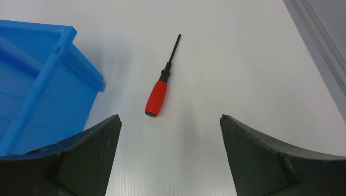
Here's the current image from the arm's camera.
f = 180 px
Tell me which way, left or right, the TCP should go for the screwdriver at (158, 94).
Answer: Left
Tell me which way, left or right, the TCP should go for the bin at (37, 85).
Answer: Left
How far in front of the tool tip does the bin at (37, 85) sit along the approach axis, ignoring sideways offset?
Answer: 4.8 centimeters
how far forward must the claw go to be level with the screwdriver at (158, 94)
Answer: 9.5 centimeters
